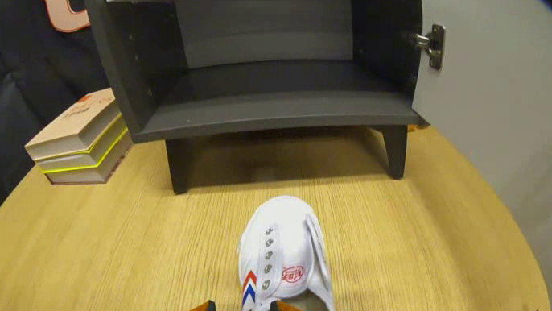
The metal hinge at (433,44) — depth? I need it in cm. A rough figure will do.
Roughly 22 cm
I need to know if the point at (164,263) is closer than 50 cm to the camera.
Yes
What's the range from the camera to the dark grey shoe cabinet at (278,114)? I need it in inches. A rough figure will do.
Roughly 11 in
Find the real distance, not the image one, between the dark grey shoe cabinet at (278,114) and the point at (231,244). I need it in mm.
Roughly 168 mm
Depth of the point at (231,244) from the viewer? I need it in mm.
Roughly 263 mm
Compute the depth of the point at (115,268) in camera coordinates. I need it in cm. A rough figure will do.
Roughly 23 cm
